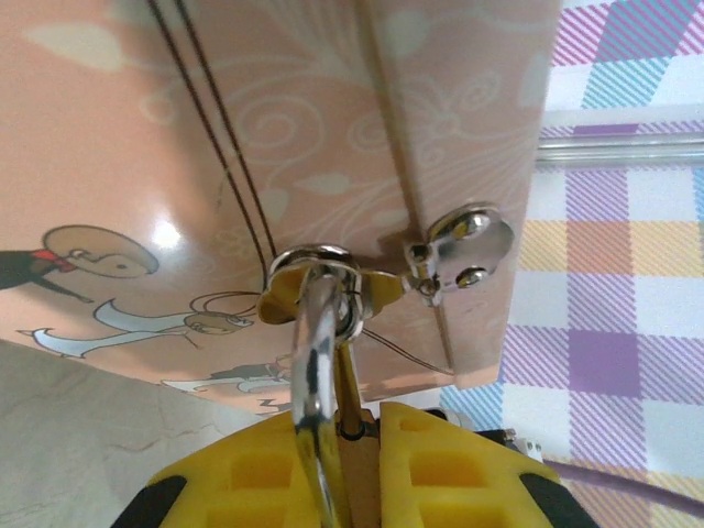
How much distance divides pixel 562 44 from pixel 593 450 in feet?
1.72

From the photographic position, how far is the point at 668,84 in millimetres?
570

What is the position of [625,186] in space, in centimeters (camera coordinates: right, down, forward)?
(43.9, -12.4, 67.2)

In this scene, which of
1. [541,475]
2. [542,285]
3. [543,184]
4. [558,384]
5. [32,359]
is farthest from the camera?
[543,184]

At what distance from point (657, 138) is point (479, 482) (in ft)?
2.55

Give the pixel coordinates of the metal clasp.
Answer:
(462, 244)

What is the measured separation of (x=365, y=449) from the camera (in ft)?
0.26

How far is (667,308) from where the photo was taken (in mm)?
597

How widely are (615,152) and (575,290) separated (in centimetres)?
23.5

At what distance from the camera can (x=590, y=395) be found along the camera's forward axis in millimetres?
585

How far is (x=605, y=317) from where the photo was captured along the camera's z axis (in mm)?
615

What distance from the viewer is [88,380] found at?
0.15 metres

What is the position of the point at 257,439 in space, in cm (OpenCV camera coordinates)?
(-1.5, 3.0, 7.4)

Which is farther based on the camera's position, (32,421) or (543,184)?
(543,184)

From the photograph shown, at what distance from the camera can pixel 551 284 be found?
2.141ft

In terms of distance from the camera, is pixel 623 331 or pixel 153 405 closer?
pixel 153 405

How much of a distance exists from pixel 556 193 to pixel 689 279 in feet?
0.72

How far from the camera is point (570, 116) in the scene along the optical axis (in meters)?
0.65
